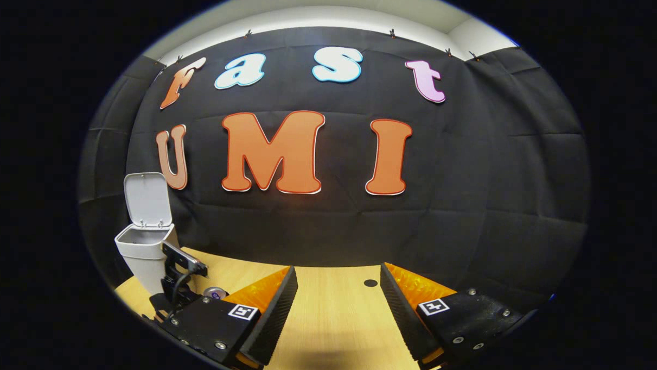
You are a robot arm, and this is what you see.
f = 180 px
Depth reading at the point at [382, 233], in cm?
Its depth is about 61.4 cm.
Depth reading at the point at [318, 278], in cm?
Its depth is about 56.6 cm.
Depth reading at the point at [371, 119], in cm?
Its depth is about 53.5 cm.
Depth reading at the point at [473, 167], in cm?
Its depth is about 56.8 cm.
